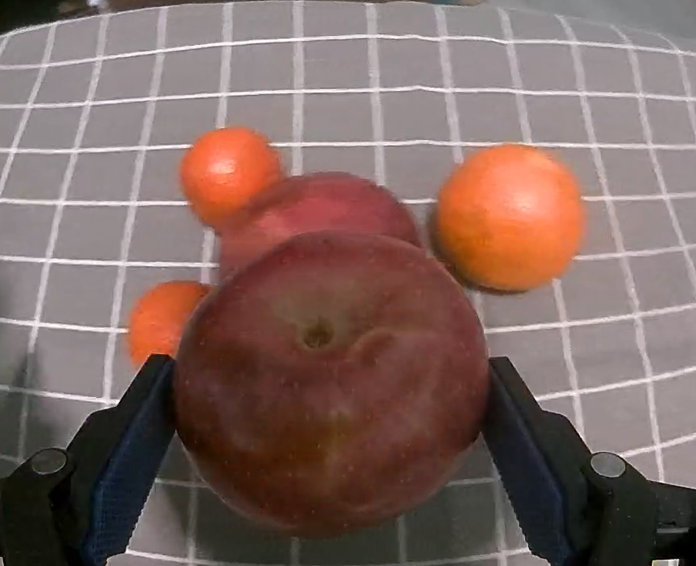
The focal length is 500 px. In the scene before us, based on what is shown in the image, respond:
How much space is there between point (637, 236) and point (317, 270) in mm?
201

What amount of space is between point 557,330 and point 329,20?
0.201 m

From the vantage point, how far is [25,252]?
209 mm

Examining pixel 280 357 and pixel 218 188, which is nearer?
pixel 280 357

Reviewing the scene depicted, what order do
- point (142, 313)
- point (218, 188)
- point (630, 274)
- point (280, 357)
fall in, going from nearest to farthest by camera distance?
point (280, 357) < point (142, 313) < point (218, 188) < point (630, 274)

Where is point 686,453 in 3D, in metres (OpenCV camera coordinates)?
(0.159, 0.084, 0.184)

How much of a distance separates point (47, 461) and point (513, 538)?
0.568ft

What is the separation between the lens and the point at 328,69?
0.818 ft

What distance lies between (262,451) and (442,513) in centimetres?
12.5

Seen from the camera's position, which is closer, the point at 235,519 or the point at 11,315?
the point at 235,519

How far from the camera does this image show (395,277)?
0.102 m

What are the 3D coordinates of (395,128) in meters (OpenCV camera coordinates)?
(0.025, -0.079, 0.245)

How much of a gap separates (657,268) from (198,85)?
0.868 feet

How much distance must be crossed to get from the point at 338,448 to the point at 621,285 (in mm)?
194

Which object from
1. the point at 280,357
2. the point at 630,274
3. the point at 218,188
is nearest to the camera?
the point at 280,357

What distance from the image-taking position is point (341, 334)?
0.095 m

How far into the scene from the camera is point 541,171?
0.176 meters

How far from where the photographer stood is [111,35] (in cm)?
24.9

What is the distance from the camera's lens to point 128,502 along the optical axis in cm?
7.7

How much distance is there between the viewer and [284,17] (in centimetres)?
24.9

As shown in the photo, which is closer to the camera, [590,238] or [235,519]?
[235,519]

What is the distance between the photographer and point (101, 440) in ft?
0.258

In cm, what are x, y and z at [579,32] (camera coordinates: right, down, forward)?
(14.3, -14.8, 24.9)
